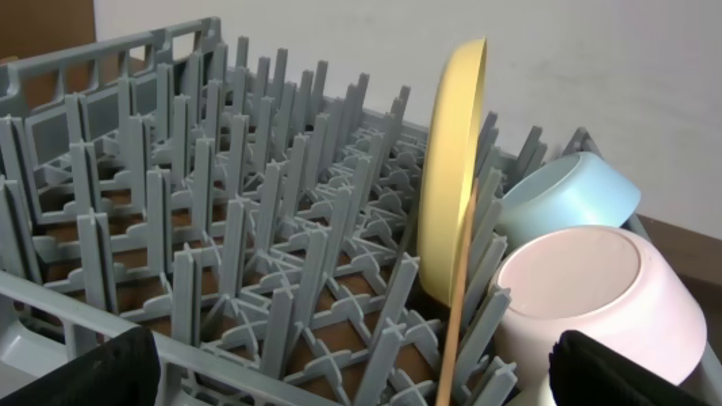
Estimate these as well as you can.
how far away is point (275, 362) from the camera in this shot approximately 0.230m
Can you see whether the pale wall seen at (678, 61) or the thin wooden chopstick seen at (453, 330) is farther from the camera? the pale wall
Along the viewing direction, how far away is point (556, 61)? approximately 0.540m
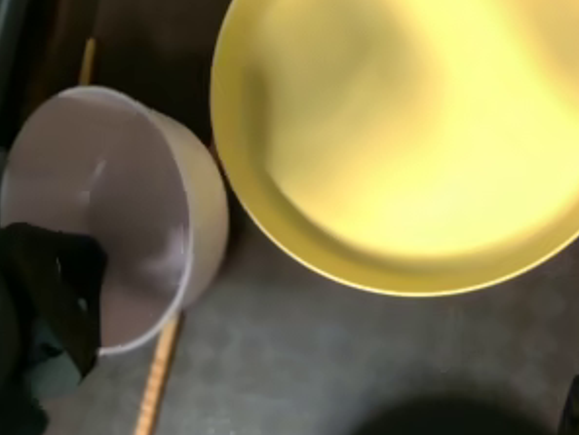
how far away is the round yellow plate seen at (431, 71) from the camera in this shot approximately 0.291m
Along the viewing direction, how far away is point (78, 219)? approximately 0.321m
